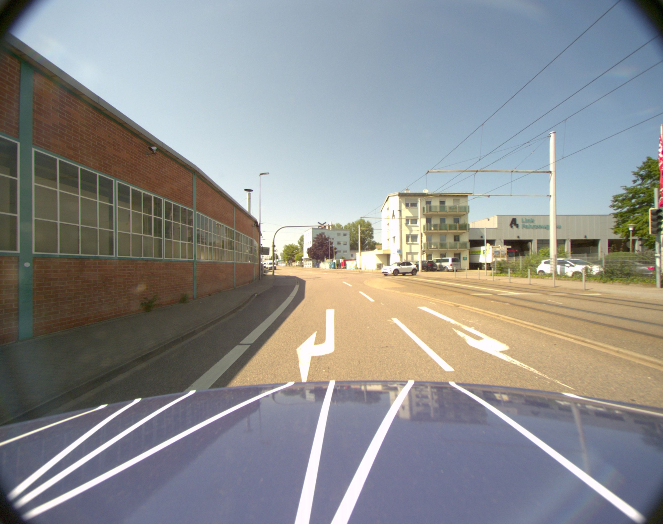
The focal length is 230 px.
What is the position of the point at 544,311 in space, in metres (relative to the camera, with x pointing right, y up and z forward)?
(6.37, -1.41, 7.01)

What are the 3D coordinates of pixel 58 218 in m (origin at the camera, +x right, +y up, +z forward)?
(-6.28, 1.06, 5.33)

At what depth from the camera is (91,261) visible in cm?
531

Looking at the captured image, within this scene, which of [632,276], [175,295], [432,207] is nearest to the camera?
[175,295]

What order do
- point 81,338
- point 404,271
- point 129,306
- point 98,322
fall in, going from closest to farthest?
point 81,338 < point 98,322 < point 129,306 < point 404,271

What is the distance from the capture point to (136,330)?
218 inches

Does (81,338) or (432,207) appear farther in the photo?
(432,207)

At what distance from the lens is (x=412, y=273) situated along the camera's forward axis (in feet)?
82.1

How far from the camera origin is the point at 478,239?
41067 mm

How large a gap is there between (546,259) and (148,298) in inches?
1013

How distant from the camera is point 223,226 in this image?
40.6 feet

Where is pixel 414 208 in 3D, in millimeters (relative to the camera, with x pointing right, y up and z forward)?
(12590, 8546, 35810)

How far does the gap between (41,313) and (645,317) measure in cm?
1381

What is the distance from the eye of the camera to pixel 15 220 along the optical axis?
4070 mm

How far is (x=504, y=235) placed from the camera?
3645 centimetres

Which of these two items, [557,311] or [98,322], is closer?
[98,322]

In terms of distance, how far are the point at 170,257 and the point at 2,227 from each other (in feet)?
11.8

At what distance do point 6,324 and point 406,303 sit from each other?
10.1 meters

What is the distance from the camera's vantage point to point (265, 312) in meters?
8.24

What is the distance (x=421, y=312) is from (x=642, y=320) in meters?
5.16

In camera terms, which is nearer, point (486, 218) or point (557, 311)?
point (557, 311)

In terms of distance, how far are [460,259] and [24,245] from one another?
40.9m

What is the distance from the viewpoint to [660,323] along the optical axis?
18.1 feet
